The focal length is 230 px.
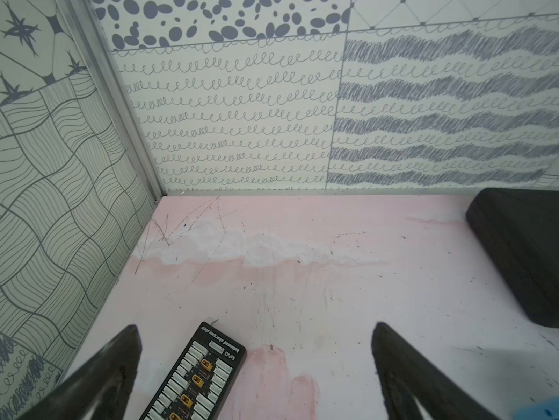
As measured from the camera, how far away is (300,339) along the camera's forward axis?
0.306 meters

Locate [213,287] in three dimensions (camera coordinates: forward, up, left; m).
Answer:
(0.353, -0.111, 0.102)

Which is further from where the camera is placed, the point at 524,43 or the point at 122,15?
the point at 524,43

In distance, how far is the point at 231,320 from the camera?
320 mm

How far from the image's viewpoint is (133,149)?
0.453 meters

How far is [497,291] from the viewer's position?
35.5cm

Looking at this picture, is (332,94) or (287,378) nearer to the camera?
(287,378)

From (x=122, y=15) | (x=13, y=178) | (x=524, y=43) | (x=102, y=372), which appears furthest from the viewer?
(x=524, y=43)

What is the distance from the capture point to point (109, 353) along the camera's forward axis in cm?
7.4

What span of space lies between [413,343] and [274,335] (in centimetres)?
16.8

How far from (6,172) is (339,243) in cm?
45.6

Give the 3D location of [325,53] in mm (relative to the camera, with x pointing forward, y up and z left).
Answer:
(374, 230, -70)

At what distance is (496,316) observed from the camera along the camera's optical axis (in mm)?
331

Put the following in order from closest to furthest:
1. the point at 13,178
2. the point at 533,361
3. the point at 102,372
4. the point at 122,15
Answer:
the point at 102,372
the point at 13,178
the point at 533,361
the point at 122,15

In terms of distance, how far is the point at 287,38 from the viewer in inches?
14.17

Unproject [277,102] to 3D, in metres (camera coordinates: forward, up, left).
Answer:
(0.419, 0.181, 0.005)

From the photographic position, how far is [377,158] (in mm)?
491

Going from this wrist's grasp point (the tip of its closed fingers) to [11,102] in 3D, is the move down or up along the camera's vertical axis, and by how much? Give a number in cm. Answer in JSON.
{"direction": "up", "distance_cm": 16.6}

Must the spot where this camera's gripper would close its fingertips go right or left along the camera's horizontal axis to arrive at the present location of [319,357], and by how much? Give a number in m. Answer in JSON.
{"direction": "right", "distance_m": 0.056}

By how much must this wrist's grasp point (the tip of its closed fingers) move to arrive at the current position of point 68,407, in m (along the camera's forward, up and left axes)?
(-0.039, 0.000, 0.045)

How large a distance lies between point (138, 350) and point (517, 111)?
1.987 feet

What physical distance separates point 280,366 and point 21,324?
31.2 cm

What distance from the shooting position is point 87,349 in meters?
0.290

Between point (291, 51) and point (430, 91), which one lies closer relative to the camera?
point (291, 51)

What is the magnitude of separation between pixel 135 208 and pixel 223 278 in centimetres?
26.6

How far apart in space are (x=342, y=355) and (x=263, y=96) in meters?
0.385

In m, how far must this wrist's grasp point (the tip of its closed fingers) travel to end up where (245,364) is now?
0.229
